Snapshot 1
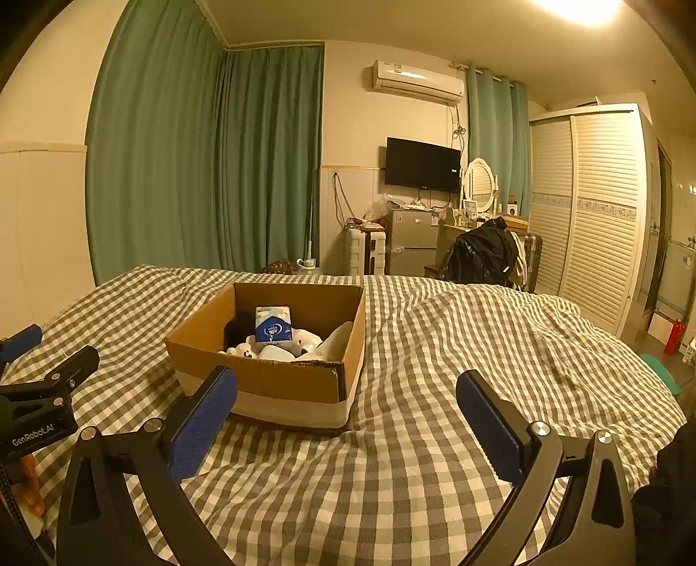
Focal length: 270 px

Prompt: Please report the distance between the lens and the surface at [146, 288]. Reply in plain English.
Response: 41.0 cm from the camera.

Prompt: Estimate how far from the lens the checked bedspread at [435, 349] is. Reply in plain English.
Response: 33.3 cm or so.

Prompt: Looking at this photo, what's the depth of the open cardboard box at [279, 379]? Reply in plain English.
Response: Somewhere near 23.6 cm.

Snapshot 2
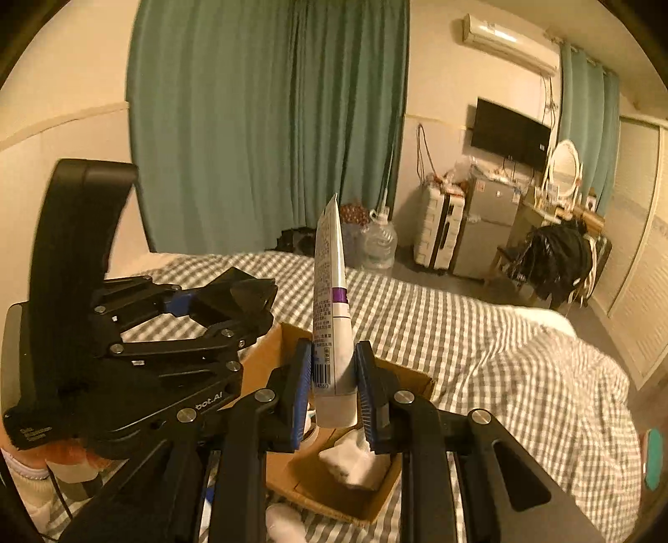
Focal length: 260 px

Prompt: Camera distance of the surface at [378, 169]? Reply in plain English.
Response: It's about 202.0 cm away.

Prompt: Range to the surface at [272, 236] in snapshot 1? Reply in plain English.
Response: 231.3 cm or so.

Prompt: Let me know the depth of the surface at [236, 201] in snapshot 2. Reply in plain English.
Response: 134.9 cm from the camera.

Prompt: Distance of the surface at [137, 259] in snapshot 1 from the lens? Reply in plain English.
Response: It's about 97.5 cm away.

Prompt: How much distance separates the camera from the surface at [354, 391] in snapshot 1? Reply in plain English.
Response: It's roughly 30.5 cm from the lens.

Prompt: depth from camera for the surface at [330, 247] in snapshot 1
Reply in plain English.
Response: The depth is 233.7 cm.

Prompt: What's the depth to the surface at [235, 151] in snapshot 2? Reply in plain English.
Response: About 121.2 cm.

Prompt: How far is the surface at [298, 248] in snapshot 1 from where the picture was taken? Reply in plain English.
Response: It's roughly 237.8 cm from the lens.

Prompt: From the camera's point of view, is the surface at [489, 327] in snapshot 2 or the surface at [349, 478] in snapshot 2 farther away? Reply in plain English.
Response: Looks like the surface at [489, 327] in snapshot 2.

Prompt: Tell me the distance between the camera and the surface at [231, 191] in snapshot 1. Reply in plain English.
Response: Around 206.9 cm.

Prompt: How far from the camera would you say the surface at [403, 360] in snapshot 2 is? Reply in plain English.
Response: I'd say 39.1 cm.

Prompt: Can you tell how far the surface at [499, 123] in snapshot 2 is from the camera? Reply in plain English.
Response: Close to 141.9 cm.

